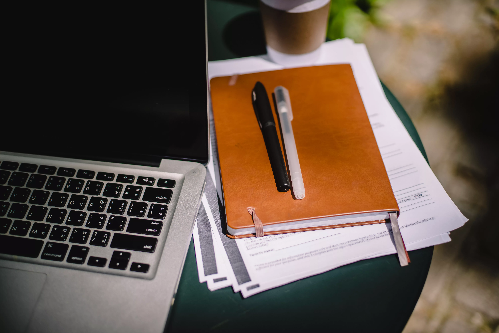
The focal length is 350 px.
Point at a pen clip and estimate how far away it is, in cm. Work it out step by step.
Pixel: (255, 106)
Edges: (253, 88), (260, 129)
Apparent span = sqrt((260 - 253)^2 + (129 - 88)^2) = 42 px
Real span: about 4.6 cm
Distance from the camera = focal length * real span / apparent span = 350 * 4.6 / 42 = 38.3 cm
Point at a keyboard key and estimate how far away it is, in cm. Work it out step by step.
Pixel: (133, 242)
Edges: (111, 240), (155, 244)
Apparent span = sqrt((155 - 111)^2 + (244 - 240)^2) = 44 px
Real span: about 3.9 cm
Distance from the camera = focal length * real span / apparent span = 350 * 3.9 / 44 = 31.0 cm
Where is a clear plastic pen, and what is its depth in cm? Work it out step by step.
Pixel: (290, 140)
Edges: (280, 85), (300, 198)
Apparent span = sqrt((300 - 280)^2 + (198 - 85)^2) = 115 px
Real span: about 11.9 cm
Distance from the camera = focal length * real span / apparent span = 350 * 11.9 / 115 = 36.2 cm
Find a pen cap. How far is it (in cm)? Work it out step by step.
Pixel: (262, 105)
Edges: (256, 82), (266, 124)
Apparent span = sqrt((266 - 256)^2 + (124 - 82)^2) = 43 px
Real span: about 4.7 cm
Distance from the camera = focal length * real span / apparent span = 350 * 4.7 / 43 = 38.3 cm
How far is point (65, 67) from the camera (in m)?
0.298
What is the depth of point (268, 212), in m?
0.324
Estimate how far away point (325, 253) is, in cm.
32.6
